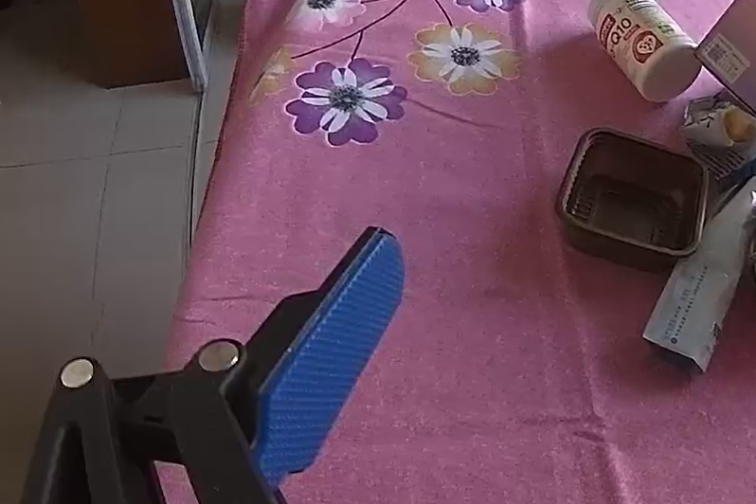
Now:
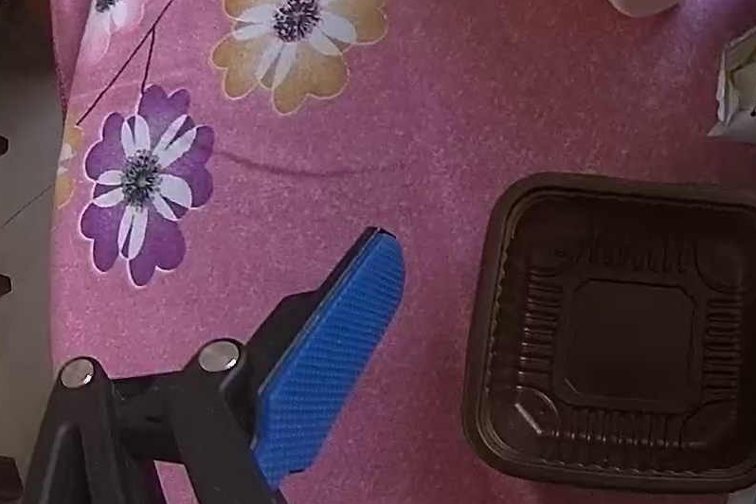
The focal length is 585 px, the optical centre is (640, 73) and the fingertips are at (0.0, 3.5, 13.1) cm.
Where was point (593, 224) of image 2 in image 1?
[620, 161]
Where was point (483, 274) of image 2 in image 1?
[571, 162]
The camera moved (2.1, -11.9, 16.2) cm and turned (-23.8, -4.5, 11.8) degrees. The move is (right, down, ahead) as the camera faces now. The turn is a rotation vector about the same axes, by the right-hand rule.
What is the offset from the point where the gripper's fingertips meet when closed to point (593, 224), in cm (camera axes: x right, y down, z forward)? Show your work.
Same point in image 1: (620, 161)
Lens distortion: small
Without the rotation = (620, 161) rotated by (23.8, 4.5, -11.8) degrees = (660, -87)
Disparity in y = -87 - 224 = -311 px
Pixels from centre = -87 - 73 = -160 px
Depth = (focal length · move down - pixels from centre · move ahead) / disparity = (585 · (-11.9) - (-160) · 16.2) / (-311) = (-6961.5 - (-2592)) / (-311) = -4369.5 / (-311) = 14.0 cm
Right of the camera = (x - centre x) · depth / focal length = (593 - 640) · 14.0 / 585 = -1.1 cm
Down from the camera = (y - centre y) · depth / focal length = (224 - 73) · 14.0 / 585 = 3.6 cm
From the fingertips = (right, down, depth) - fingertips = (-1.1, 3.6, 14.0) - (0.0, 3.5, 13.1) = (-1.1, 0.1, 0.9) cm
Would the fingertips close on that exact spot? maybe
